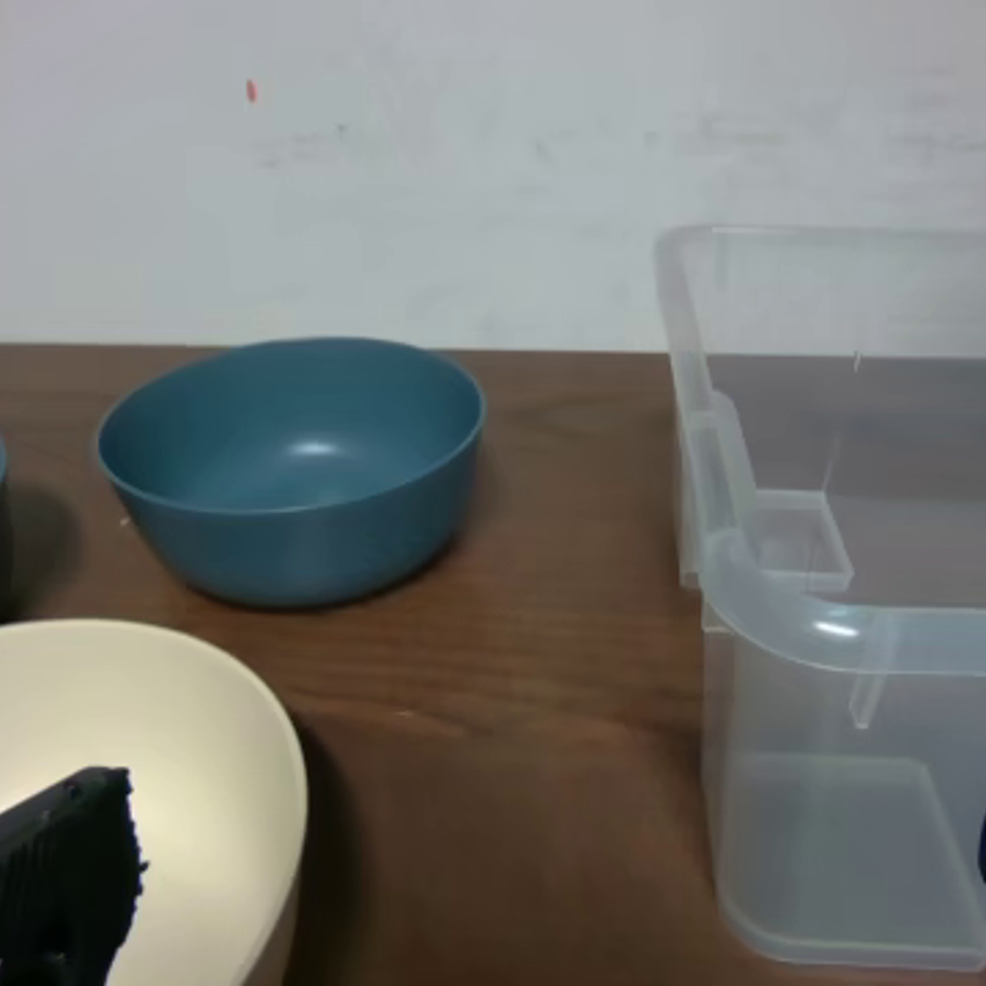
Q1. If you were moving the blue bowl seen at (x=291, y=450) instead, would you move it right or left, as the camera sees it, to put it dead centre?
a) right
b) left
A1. a) right

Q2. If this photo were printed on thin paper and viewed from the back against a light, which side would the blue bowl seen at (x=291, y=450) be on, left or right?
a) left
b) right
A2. b) right

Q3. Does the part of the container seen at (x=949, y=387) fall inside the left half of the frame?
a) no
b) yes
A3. a) no

